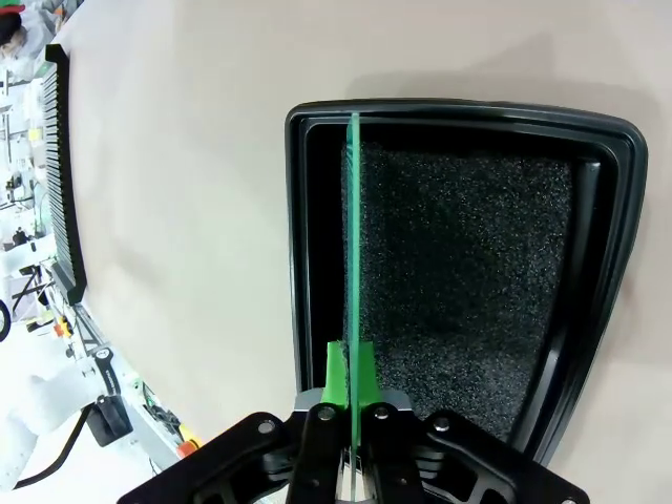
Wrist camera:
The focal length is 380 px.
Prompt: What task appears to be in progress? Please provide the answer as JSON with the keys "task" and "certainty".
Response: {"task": "moving a thin panel into or out of a black tray", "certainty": "moderate"}

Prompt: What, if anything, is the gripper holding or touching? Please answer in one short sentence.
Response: The gripper is holding a thin, flat panel with a green edge.

Prompt: Is the spot at pixel x=101, y=233 out past 73 centimeters from the camera? Answer yes or no.
Response: no

Prompt: please estimate depth for the black tray near x=604, y=263
Response: Roughly 9.9 centimeters.

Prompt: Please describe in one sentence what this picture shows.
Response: The picture shows a black gripper holding a thin, green-edged panel upright over a black tray with a dark, speckled lining on a pale surface, with a black slotted rack and a cluttered area off to the left.

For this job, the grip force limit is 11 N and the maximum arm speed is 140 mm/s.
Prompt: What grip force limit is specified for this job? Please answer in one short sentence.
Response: The specified grip force limit is 11 N.

